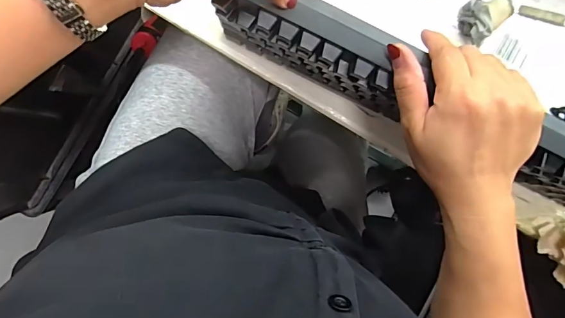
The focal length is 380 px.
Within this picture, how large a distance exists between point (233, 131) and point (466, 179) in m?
0.30

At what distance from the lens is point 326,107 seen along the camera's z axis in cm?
43.7

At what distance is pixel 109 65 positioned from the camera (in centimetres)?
68.1

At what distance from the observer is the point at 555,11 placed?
434 mm

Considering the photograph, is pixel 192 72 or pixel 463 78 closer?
pixel 463 78

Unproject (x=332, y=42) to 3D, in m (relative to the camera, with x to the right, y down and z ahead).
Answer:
(0.039, -0.090, 0.291)

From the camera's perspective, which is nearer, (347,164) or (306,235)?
(306,235)

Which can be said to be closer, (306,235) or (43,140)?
(306,235)

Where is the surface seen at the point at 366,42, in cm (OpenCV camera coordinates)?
(6.4, -8.9, 28.6)

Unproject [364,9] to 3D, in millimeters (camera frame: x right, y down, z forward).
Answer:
(90, -164, 411)

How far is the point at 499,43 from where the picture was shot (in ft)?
1.43

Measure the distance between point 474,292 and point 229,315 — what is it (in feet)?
0.69

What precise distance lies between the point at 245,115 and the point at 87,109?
364mm

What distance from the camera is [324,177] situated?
60.0 centimetres

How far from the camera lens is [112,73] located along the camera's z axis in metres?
0.69

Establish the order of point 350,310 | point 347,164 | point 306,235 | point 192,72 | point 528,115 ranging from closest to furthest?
point 350,310, point 528,115, point 306,235, point 192,72, point 347,164

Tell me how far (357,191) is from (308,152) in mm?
104

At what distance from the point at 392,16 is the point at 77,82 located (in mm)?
555

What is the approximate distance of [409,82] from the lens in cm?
27.3

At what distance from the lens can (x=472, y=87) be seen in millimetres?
258

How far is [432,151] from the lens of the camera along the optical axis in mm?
277

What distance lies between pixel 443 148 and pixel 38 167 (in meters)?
0.70

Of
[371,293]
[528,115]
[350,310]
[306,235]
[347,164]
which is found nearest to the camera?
[350,310]
